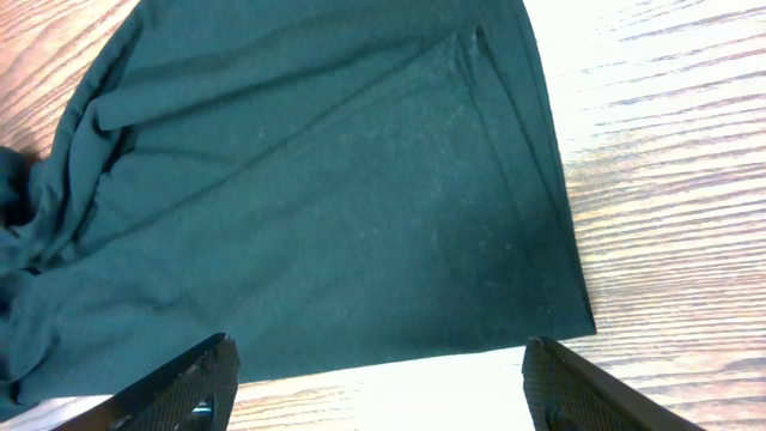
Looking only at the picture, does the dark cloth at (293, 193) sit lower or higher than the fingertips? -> higher
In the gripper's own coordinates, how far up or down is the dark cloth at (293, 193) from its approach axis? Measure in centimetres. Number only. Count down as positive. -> 2.1
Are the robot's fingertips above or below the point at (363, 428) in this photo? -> above
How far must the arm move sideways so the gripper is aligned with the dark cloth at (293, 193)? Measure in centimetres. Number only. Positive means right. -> -5.7
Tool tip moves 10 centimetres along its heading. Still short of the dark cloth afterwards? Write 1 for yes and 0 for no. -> 1
